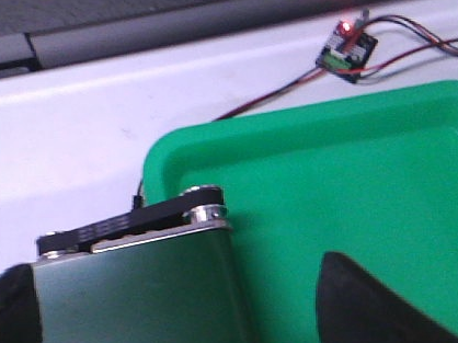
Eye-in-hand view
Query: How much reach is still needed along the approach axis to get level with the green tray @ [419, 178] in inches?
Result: 10 inches
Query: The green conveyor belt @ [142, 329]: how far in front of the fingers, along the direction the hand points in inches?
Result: 5 inches
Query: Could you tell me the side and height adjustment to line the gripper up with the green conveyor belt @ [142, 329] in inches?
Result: 1 inch left, 4 inches down
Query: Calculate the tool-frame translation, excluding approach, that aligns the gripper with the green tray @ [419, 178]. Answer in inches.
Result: 7 inches right; 3 inches down
